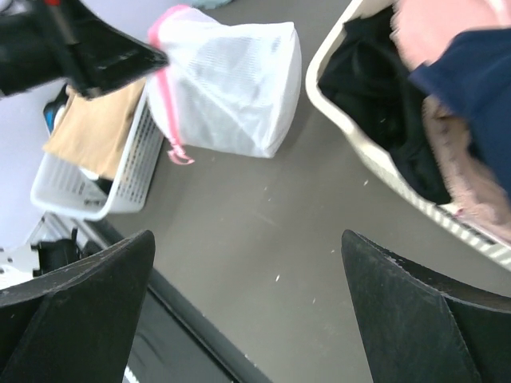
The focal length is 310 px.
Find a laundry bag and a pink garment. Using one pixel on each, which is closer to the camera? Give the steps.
Laundry bag: at (226, 93), depth ~ 34.4 cm
Pink garment: at (473, 187), depth ~ 22.0 cm
Comparison: 22.0 < 34.4
Closer: pink garment
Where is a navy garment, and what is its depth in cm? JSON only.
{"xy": [469, 79], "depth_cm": 17.6}
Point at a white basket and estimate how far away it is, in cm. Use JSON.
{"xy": [373, 155], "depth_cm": 28.5}
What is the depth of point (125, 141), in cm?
57.4
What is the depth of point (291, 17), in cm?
59.4
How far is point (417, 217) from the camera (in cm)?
39.8
